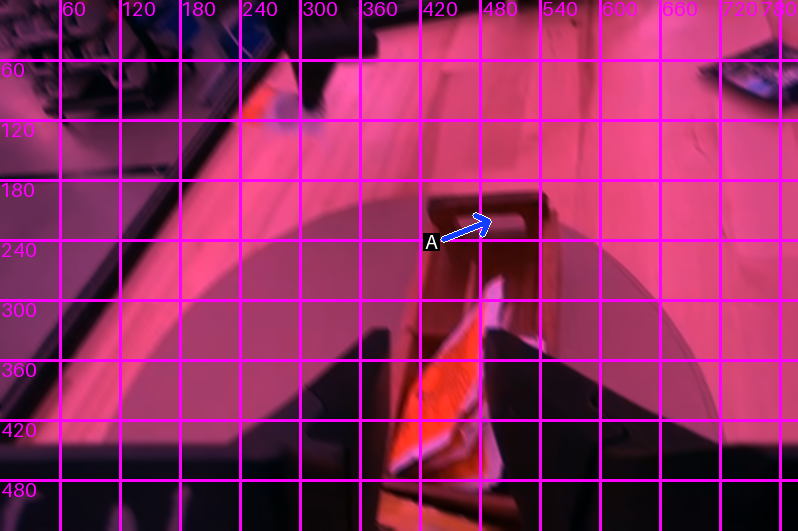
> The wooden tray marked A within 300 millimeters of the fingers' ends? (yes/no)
yes
